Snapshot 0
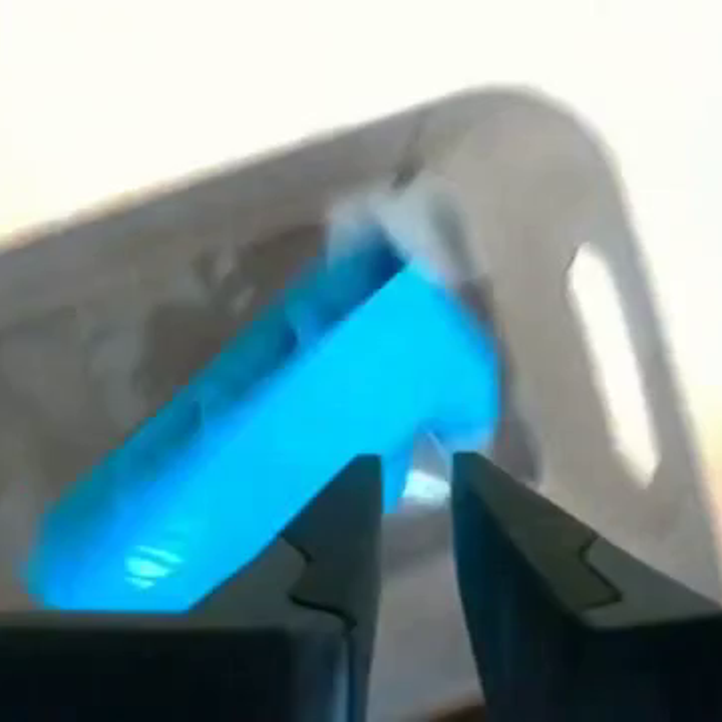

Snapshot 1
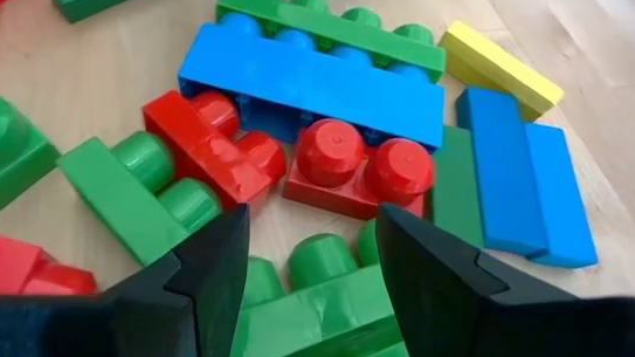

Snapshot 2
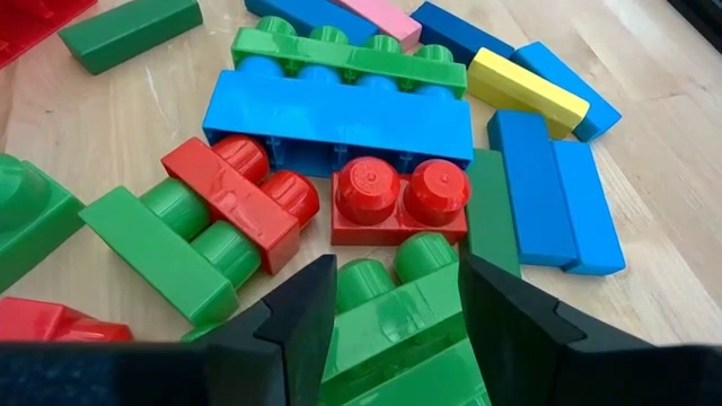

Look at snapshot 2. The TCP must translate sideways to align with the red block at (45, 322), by 0.118 m left.
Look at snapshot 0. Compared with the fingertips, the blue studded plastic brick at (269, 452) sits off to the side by 0.032 m left.
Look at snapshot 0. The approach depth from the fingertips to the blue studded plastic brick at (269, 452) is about 0.048 m.
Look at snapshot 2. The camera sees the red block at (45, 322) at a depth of 0.122 m.
